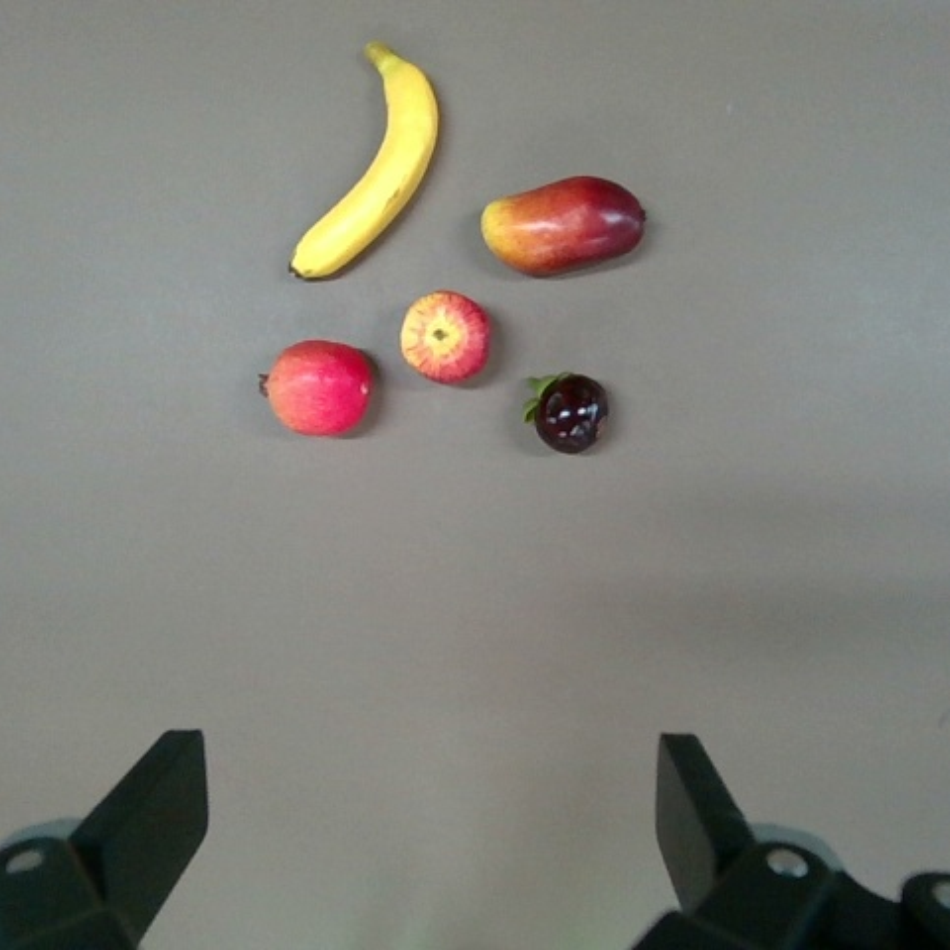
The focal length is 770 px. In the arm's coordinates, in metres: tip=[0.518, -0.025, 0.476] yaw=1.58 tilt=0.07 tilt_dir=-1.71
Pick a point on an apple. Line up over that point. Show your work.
Apple: pixel (444, 337)
Spot straight below the gripper: (510, 512)
Error right in the picture ≈ -0.044 m
Error up in the picture ≈ 0.138 m
Picture right, in the arm's axes = (cos(yaw), sin(yaw)) = (cos(1.58), sin(1.58)) = (-0.009, 1.000)
Picture up, in the arm's axes = (-sin(yaw), cos(yaw)) = (-1.000, -0.009)
Move = error right · picture right + error up · picture up = -0.044 · (-0.009, 1.000) + 0.138 · (-1.000, -0.009) = (-0.138, -0.045) m
New position = tip + move = (0.518, -0.025) + (-0.138, -0.045) = (0.380, -0.070) m
Length of the move = √((-0.138)² + (-0.045)²) = 0.145 m
Lined up to begin with (within 0.02 m)? 0.145 ≥ 0.02, so no
